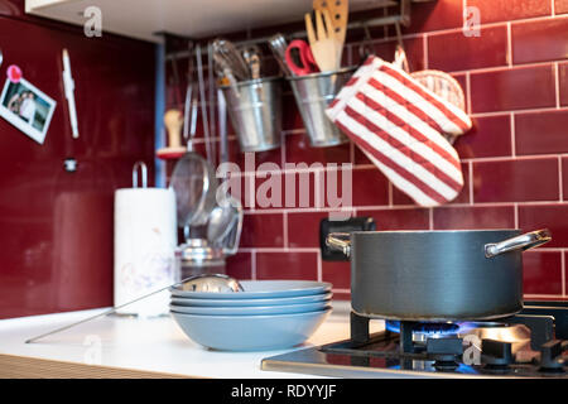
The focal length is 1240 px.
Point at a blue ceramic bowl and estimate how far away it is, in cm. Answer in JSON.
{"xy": [253, 301], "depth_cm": 168.3}
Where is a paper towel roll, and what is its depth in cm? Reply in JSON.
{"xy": [144, 248], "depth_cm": 222.8}
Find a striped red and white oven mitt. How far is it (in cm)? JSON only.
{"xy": [403, 130], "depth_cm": 205.3}
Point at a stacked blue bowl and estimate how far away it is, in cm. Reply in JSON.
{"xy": [253, 314], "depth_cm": 168.4}
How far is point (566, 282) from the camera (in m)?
2.021
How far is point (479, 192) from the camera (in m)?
2.104
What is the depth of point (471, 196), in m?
2.111
